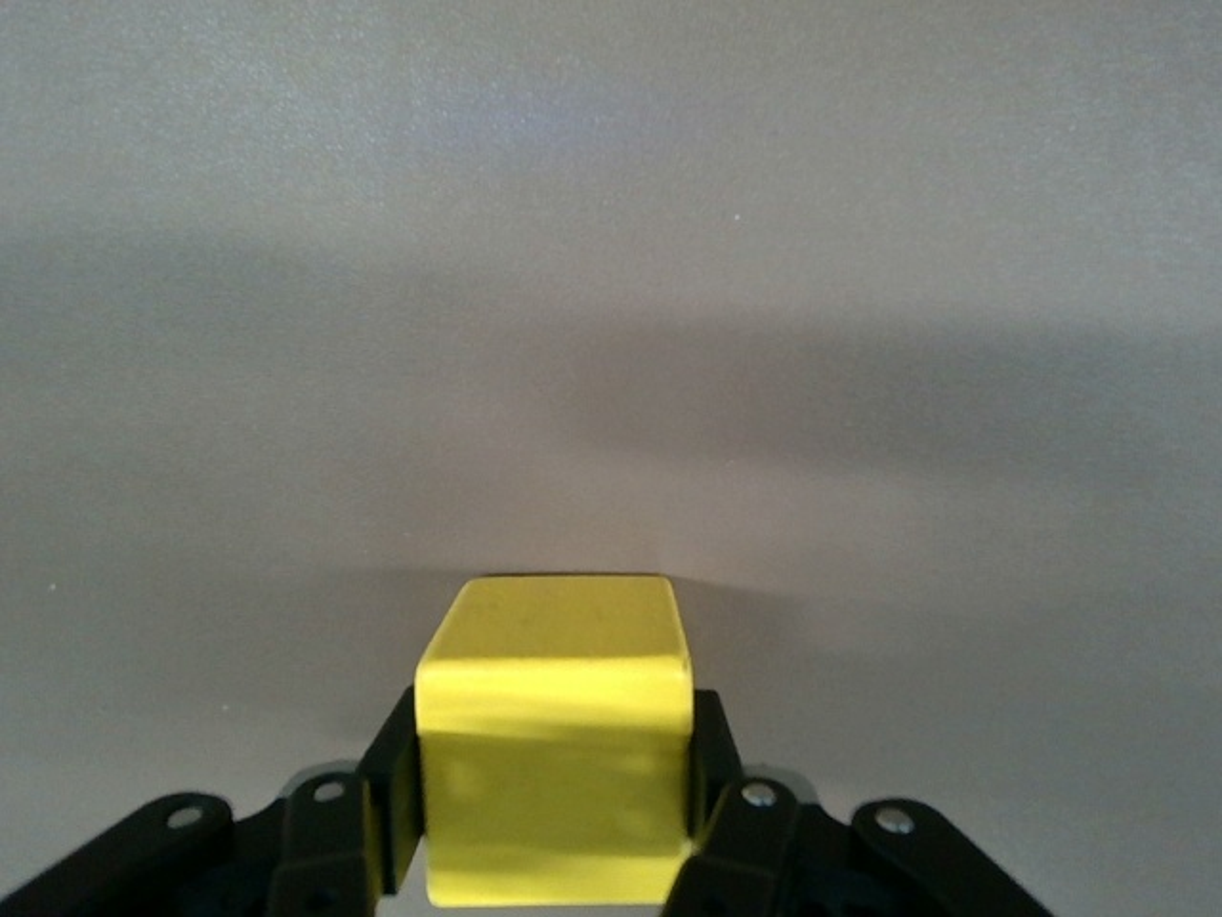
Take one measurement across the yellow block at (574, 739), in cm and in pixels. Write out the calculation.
True size ~ 5.0 cm
Edge pixels: (421, 742), (689, 738)
Size in the image = sqrt((689 - 421)**2 + (742 - 738)**2) = 268 px
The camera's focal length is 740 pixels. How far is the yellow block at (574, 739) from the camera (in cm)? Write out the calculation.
Distance = focal length * true size / size in the image = 740 * 5.0 / 268 = 13.8 cm
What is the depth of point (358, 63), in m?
0.147
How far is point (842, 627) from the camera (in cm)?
17.9
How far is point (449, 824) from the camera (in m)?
0.142
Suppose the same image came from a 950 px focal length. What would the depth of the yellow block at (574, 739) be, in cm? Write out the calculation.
Distance = focal length * true size / size in the image = 950 * 5.0 / 268 = 17.7 cm
